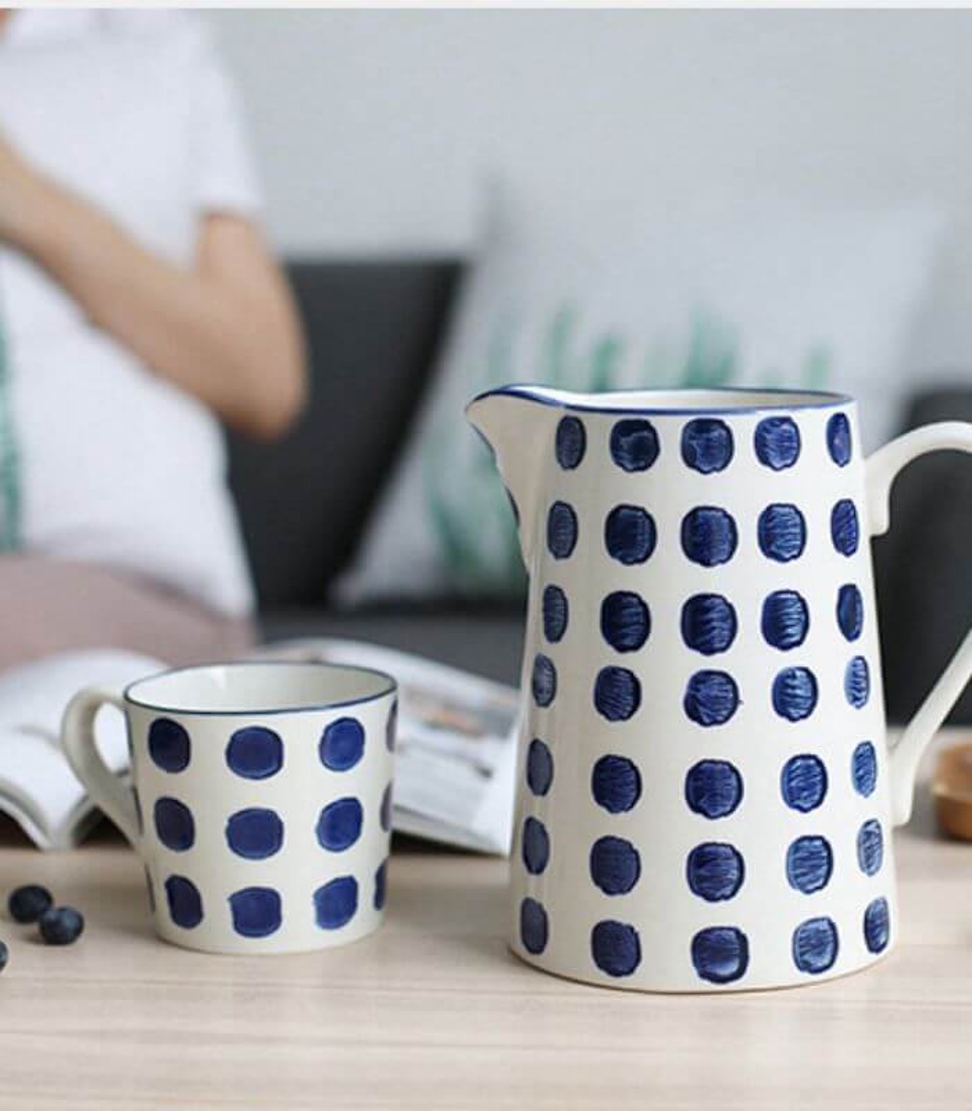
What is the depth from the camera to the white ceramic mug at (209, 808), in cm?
115.9
